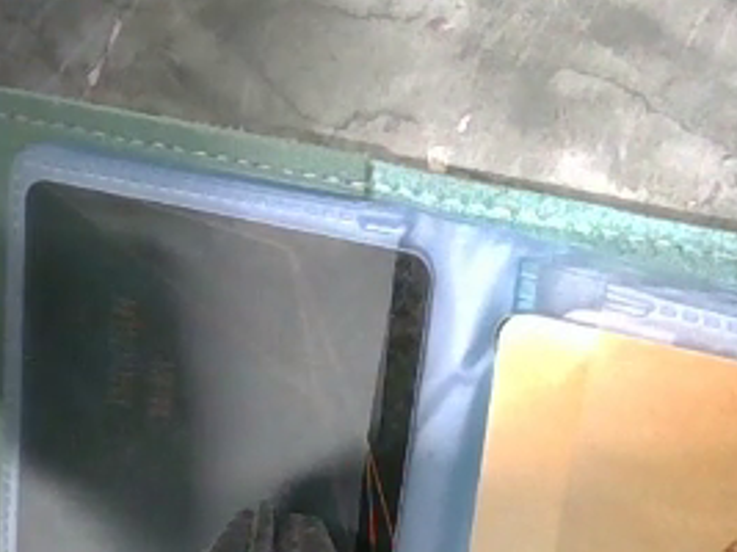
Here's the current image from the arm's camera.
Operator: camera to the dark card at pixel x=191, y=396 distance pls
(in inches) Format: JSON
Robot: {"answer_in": 6.2}
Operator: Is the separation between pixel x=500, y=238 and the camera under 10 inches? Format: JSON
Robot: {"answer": true}
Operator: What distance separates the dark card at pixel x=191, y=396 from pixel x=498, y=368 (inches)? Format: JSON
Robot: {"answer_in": 1.9}
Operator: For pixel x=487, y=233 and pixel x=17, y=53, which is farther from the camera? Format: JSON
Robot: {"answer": "pixel x=17, y=53"}
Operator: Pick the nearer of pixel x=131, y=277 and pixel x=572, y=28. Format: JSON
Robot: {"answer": "pixel x=572, y=28"}
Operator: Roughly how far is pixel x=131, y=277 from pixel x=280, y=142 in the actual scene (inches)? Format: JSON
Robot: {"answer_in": 1.1}
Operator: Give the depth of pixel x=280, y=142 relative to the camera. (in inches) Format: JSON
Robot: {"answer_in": 5.8}
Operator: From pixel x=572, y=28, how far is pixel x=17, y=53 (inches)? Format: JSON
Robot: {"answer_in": 3.0}
